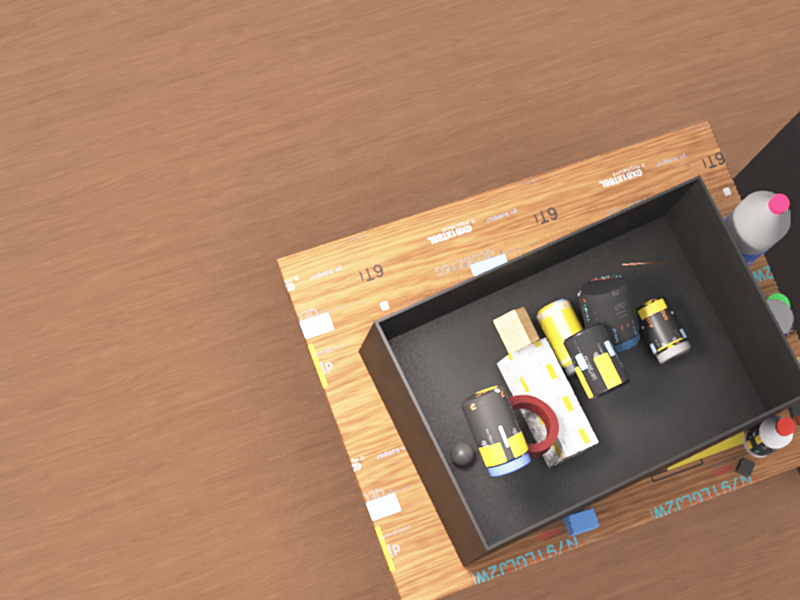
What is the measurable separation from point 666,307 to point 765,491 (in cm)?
112.8

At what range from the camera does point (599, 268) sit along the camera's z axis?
347.9cm

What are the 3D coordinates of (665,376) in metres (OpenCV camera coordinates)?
(0.454, 0.131, 3.448)

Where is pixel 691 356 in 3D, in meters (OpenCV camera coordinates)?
(0.501, 0.097, 3.463)

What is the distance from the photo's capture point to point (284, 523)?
4248mm

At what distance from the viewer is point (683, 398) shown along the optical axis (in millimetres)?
3443

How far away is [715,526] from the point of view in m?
4.373

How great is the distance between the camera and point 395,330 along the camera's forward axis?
3331mm

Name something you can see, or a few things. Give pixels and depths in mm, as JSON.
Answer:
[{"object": "cube", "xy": [745, 467], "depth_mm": 3407}, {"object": "block", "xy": [581, 522], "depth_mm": 3328}]

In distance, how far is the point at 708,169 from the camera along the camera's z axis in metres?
3.554

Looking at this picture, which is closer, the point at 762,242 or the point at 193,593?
the point at 762,242

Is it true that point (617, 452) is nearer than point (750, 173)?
Yes

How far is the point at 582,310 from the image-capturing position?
3.362 m

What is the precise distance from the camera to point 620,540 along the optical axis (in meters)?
4.337

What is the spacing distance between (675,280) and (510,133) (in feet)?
3.659

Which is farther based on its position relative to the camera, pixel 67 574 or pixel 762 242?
pixel 67 574

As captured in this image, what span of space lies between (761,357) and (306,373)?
1.251 meters

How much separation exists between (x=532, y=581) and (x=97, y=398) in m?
1.001
